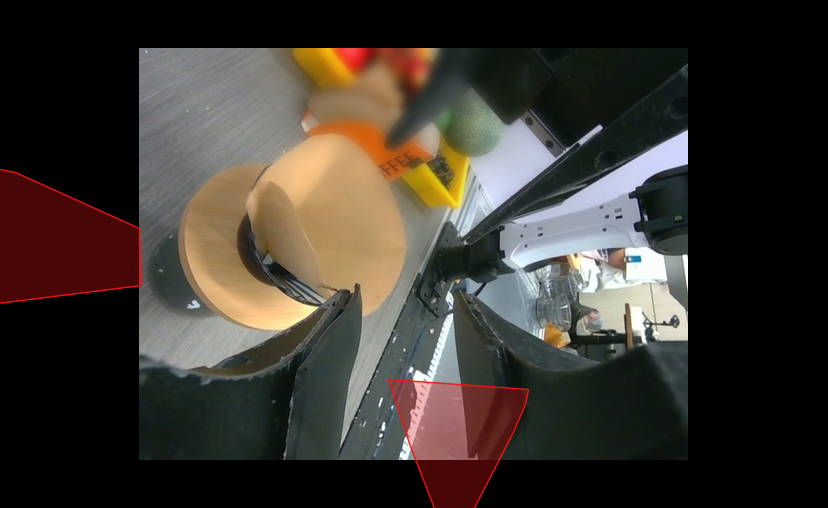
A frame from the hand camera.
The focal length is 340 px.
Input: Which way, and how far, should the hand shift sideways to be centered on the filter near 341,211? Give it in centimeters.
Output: left 4.8
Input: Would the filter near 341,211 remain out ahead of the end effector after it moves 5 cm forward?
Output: Yep
